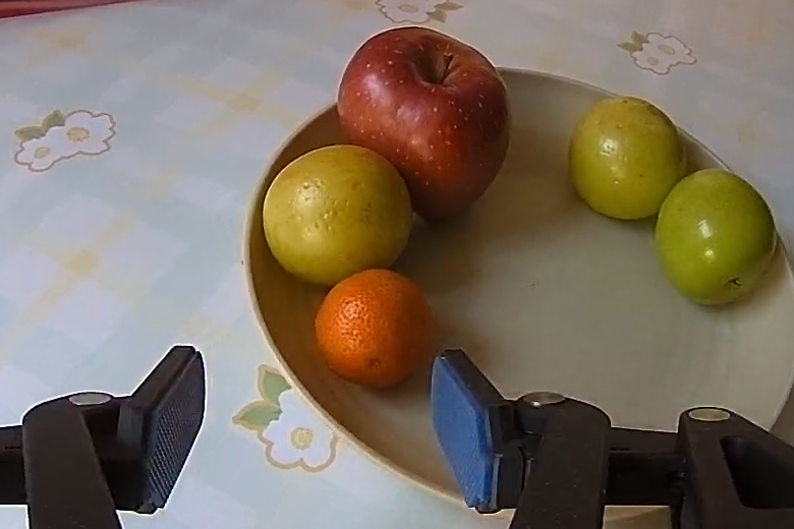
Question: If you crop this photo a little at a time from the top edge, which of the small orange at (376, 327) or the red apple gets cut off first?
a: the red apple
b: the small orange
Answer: a: the red apple

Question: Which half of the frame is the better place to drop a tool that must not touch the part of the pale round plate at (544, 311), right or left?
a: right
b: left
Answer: b: left

